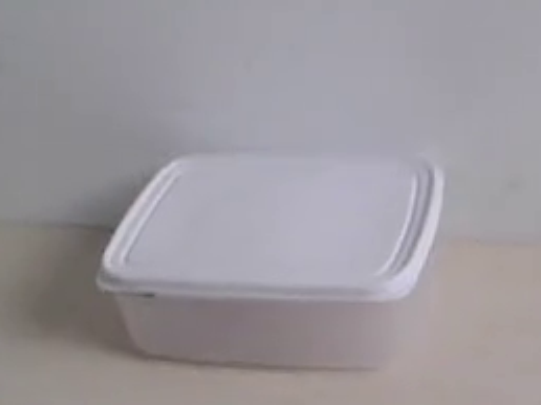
Question: Estimate depth: the container located at x=278, y=253.
Answer: 0.572 m

Question: So how far away from us is the spot at pixel x=36, y=347 in this picture?
Answer: 0.644 m

Question: Estimate the camera's range to the spot at pixel x=201, y=153.
Answer: 0.683 m

Question: For this image, determine the depth of the spot at pixel x=249, y=209.
Answer: 0.616 m

Question: What's the camera's distance to the spot at pixel x=328, y=149?
Answer: 0.654 m

Question: Could you estimate how far the spot at pixel x=65, y=328 is from the camera?
Answer: 0.655 m

